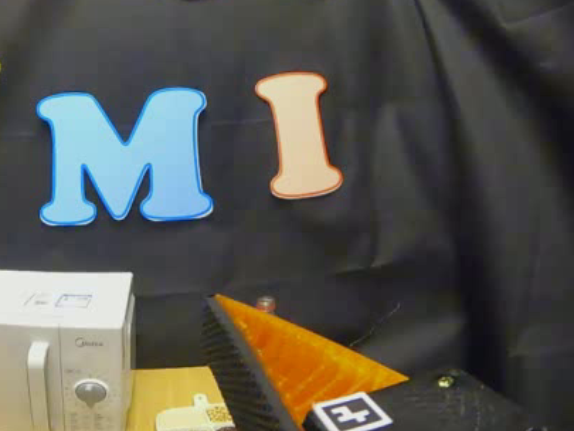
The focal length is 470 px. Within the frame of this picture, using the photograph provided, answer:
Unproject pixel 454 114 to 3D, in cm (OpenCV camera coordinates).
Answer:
(39.3, -22.0, 96.8)

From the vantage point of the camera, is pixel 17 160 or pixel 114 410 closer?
pixel 114 410

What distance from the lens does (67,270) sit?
828mm

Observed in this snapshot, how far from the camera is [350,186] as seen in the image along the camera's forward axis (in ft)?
3.35

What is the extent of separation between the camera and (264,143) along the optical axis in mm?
957

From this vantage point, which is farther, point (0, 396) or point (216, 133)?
point (216, 133)

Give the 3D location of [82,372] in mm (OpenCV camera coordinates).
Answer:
(-230, 237, 511)

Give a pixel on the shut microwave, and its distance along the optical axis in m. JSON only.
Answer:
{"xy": [20, 356], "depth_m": 0.489}

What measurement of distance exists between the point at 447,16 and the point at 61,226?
3.238 ft

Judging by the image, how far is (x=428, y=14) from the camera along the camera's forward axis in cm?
96.9

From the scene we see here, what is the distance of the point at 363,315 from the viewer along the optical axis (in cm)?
104.2

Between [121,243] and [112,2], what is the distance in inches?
23.24

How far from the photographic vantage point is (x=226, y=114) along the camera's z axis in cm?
92.7

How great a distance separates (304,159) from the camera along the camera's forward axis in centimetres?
98.9

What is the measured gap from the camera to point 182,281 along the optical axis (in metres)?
0.92

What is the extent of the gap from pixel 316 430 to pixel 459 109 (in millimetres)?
982

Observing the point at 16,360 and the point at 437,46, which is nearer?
the point at 16,360

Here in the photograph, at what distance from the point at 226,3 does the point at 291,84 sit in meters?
0.25
